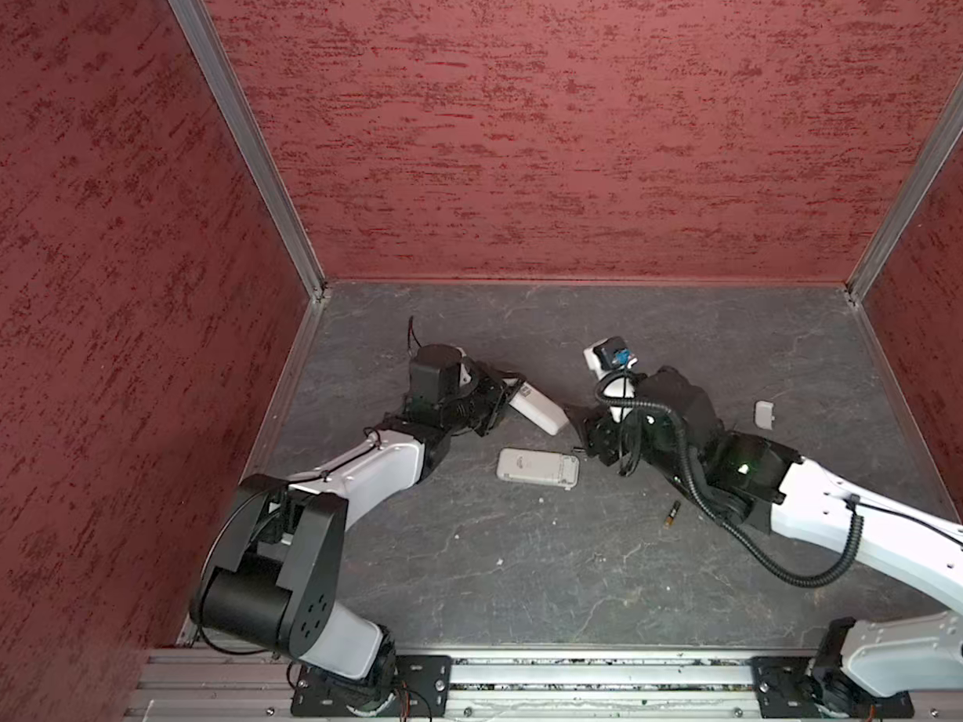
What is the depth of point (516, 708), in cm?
74.2
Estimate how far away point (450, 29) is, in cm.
85.7
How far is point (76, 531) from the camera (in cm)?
65.5
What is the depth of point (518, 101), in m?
0.947
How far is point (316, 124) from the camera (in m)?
0.988
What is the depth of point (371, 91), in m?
0.937
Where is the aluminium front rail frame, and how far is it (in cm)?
(179, 688), 76.5 cm
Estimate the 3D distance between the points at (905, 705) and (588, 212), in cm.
91.5
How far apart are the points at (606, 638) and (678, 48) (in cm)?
88.3
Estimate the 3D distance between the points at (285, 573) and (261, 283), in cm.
75.4
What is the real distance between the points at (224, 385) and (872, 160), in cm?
121.0
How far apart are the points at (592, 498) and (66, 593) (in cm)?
67.6
